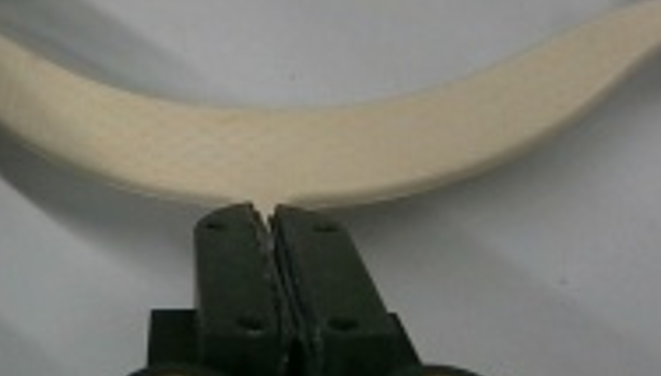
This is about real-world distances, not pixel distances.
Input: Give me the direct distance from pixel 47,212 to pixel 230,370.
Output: 7.7 centimeters
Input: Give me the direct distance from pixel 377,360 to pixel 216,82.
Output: 8.8 centimeters
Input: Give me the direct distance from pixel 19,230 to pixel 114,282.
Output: 2.2 centimeters
